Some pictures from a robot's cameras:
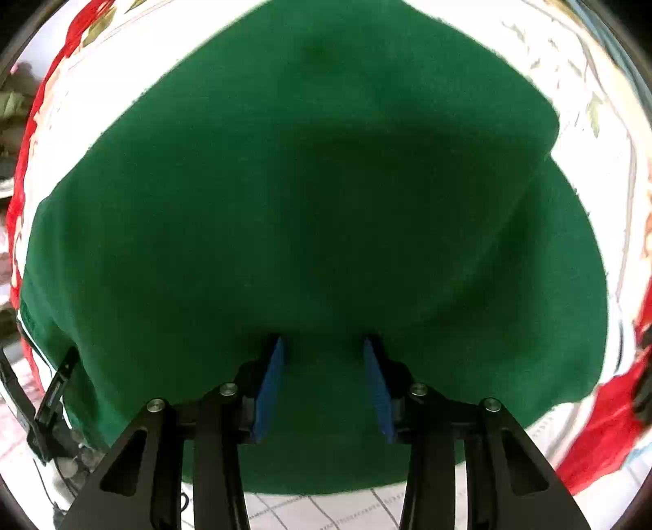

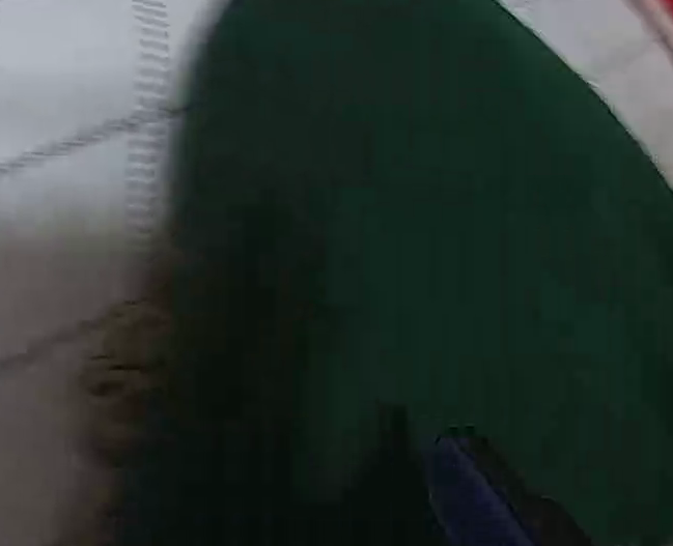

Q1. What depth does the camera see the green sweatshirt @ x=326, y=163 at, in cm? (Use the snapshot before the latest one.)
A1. 9.6

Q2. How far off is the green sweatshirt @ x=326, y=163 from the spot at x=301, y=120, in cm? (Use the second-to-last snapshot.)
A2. 2.4

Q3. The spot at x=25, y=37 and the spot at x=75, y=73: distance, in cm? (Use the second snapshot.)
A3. 2.1

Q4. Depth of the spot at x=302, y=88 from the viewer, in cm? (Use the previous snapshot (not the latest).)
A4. 8.9

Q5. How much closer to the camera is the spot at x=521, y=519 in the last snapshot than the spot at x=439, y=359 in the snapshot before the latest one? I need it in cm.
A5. 2.3

